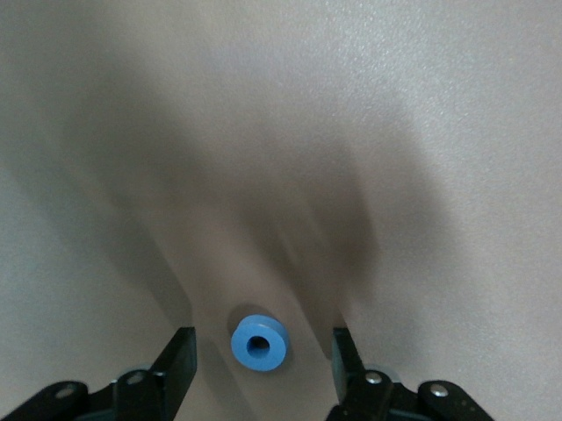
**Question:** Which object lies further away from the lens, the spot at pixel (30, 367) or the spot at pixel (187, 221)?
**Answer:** the spot at pixel (30, 367)

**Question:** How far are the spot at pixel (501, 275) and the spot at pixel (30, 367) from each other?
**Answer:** 9.3 inches

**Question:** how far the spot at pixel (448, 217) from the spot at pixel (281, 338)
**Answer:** 3.3 inches

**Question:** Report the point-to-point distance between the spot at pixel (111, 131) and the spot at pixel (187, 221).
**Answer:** 1.9 inches

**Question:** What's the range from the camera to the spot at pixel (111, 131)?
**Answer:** 5.6 inches

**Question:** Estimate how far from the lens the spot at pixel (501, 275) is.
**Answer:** 5.2 inches

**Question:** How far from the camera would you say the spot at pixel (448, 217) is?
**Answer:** 5.1 inches

